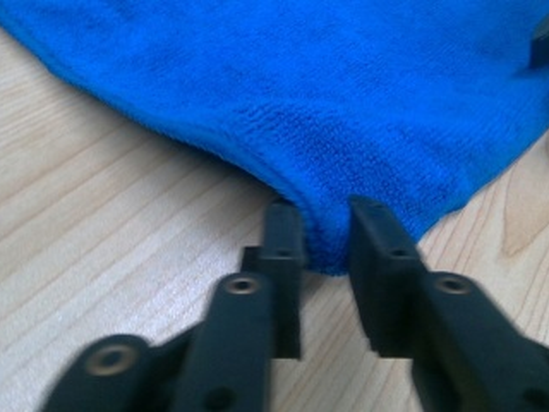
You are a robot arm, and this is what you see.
(1) I want the one farther from the camera, the surface at column 518, row 229 or the surface at column 79, row 289.
Solution: the surface at column 518, row 229
(2) Depth reading at the surface at column 270, row 78? (in m)
Solution: about 0.15 m
(3) Quick one: depth of the blue cloth @ column 333, row 95? (in m)
If it isn't there, say "unknown".
Solution: about 0.15 m
